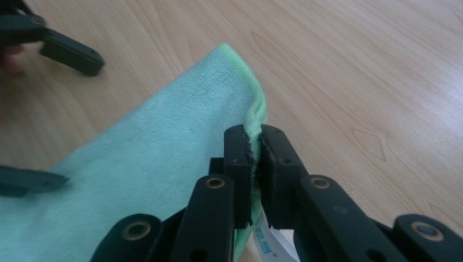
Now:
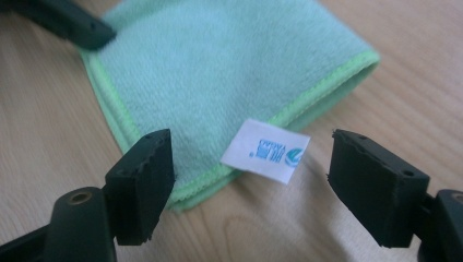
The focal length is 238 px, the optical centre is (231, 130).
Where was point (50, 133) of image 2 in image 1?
out of view
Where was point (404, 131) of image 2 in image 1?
out of view
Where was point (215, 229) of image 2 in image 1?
out of view
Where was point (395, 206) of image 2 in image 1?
on the gripper
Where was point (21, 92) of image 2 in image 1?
out of view
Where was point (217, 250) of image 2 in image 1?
out of view
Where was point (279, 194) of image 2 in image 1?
out of view
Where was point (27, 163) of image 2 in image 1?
out of view
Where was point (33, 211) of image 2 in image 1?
out of view
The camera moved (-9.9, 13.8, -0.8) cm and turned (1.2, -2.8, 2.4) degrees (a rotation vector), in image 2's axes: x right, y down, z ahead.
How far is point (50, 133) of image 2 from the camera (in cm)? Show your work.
Same point in image 1: out of view, so can't triangulate
Depth ≈ 13.2 cm
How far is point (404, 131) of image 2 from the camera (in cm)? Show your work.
Same point in image 1: out of view, so can't triangulate
Depth ≈ 12.3 cm
